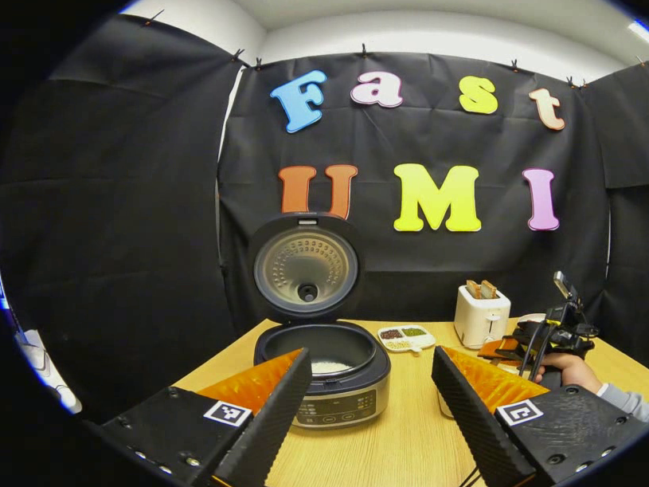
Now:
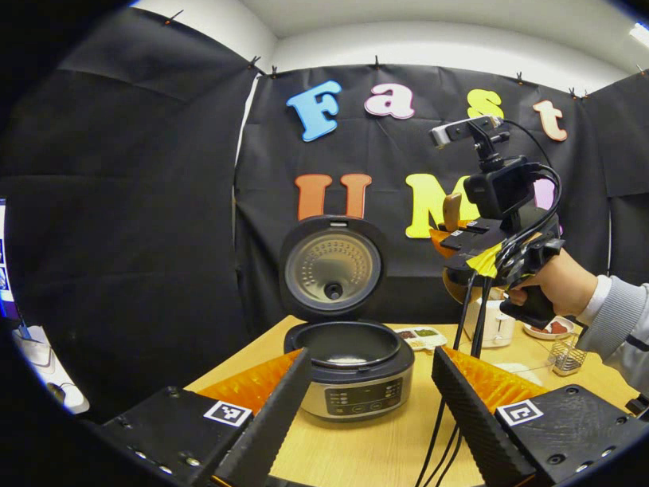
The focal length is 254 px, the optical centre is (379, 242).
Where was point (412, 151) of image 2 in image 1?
[401, 141]
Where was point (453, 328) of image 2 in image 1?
[444, 327]
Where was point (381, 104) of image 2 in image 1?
[367, 92]
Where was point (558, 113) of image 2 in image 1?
[555, 102]
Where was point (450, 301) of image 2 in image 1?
[441, 297]
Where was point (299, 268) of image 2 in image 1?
[270, 269]
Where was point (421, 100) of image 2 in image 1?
[410, 88]
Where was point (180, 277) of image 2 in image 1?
[164, 276]
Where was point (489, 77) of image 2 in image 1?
[482, 64]
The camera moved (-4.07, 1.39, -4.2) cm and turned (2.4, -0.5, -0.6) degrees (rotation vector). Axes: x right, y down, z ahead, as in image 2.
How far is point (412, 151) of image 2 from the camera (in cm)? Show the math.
Same point in image 1: (401, 141)
Lens distortion: too large to triangulate
Depth ~ 95.1 cm
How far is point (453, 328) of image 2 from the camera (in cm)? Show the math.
Same point in image 1: (444, 327)
Lens distortion: too large to triangulate
Depth ~ 79.5 cm
